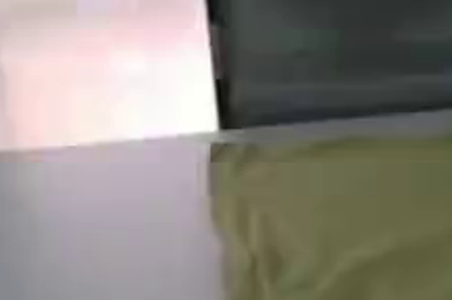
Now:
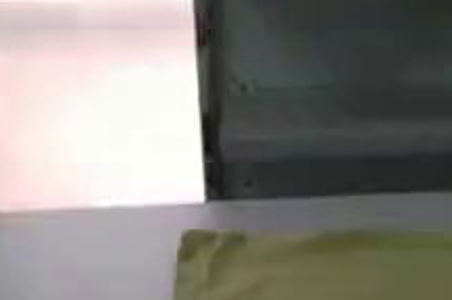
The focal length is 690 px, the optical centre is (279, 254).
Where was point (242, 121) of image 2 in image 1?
[252, 81]
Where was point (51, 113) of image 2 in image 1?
[71, 89]
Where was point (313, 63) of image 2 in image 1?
[313, 27]
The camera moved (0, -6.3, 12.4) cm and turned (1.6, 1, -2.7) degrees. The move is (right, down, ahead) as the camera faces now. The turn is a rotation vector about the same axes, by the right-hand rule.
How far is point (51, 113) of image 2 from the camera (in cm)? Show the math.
Match in image 1: (71, 89)
Lens distortion: small
Corrected for the turn = (71, 89) rotated by (-1.6, -1, 2.7) degrees = (67, 99)
Parallax in x = 67 − 51 = 16 px
Pixels from centre = 67 − 279 = -212 px
Depth = (focal length × move right − pixels from centre × move ahead) ÷ parallax = (690 × 0 − (-212) × 12.4) ÷ 16 = (0 − (-2628.8)) ÷ 16 = 2628.8 ÷ 16 = 164.3 cm
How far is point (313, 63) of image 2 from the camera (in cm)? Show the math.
Match in image 1: (313, 27)
Lens distortion: small
Corrected for the turn = (313, 27) rotated by (-1.6, -1, 2.7) degrees = (311, 50)
Parallax in y = 50 − 63 = -13 px
Pixels from centre = 50 − 254 = -204 px
Depth = (focal length × move down − pixels from centre × move ahead) ÷ parallax = (690 × (-6.3) − (-204) × 12.4) ÷ (-13) = (-4347 − (-2529.6)) ÷ (-13) = -1817.4 ÷ (-13) = 139.8 cm
